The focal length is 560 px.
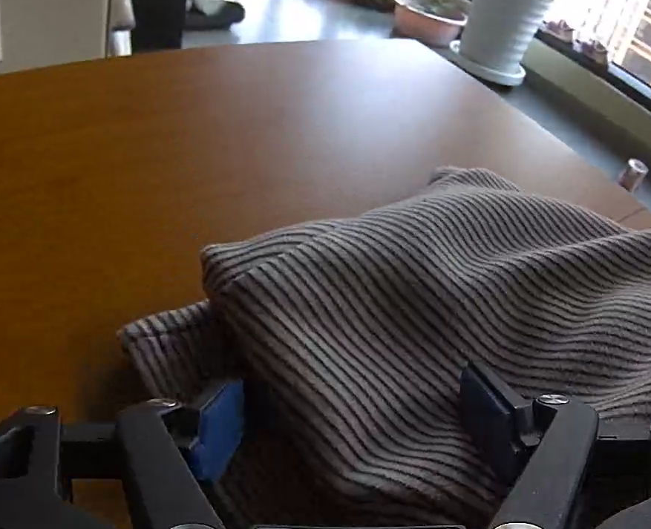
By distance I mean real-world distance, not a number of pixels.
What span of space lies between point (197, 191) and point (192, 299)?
6.8 centimetres

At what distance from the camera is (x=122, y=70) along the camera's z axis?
1.061 feet

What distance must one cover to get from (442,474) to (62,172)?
8.38 inches

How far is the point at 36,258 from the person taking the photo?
0.199m

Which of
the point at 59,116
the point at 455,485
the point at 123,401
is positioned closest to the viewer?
the point at 455,485

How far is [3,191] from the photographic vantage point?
221 millimetres

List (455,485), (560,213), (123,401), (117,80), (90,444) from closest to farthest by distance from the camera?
1. (90,444)
2. (455,485)
3. (123,401)
4. (560,213)
5. (117,80)

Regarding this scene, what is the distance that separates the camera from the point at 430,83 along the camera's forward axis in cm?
41.7

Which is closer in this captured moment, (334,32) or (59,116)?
(59,116)

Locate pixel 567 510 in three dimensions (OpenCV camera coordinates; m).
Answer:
(0.032, 0.034, 0.065)

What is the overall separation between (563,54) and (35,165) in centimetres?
219.3

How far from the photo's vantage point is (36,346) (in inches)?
6.73

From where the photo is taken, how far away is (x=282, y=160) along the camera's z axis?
285 millimetres

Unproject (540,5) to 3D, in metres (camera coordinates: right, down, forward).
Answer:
(0.773, -0.939, 1.747)

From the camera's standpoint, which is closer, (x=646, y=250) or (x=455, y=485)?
(x=455, y=485)

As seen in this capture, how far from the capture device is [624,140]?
6.077 ft

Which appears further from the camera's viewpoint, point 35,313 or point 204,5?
point 204,5

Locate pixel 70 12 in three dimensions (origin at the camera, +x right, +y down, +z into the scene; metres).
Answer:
(-0.451, -0.433, 0.821)

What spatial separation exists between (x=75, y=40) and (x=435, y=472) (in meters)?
0.990

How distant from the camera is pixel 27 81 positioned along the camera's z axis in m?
0.295

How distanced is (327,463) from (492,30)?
6.700ft

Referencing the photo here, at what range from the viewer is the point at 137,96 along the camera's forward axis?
0.304 metres

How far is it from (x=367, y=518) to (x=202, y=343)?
0.221 feet
